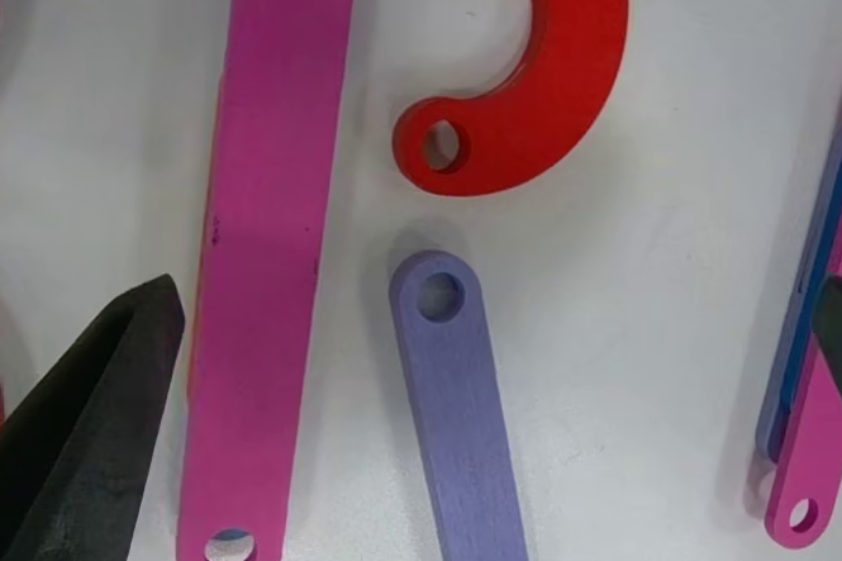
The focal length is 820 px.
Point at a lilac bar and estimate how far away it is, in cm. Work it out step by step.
Position in the image: (445, 347)
Edges: (420, 447), (505, 431)
Apparent span = sqrt((505 - 420)^2 + (447 - 431)^2) = 86 px
Actual span ≈ 1.8 cm
Distance from the camera = focal length * actual span / apparent span = 820 * 1.8 / 86 = 17.2 cm
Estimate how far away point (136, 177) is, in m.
0.142
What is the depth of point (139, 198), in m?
0.143
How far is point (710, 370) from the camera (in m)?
0.200
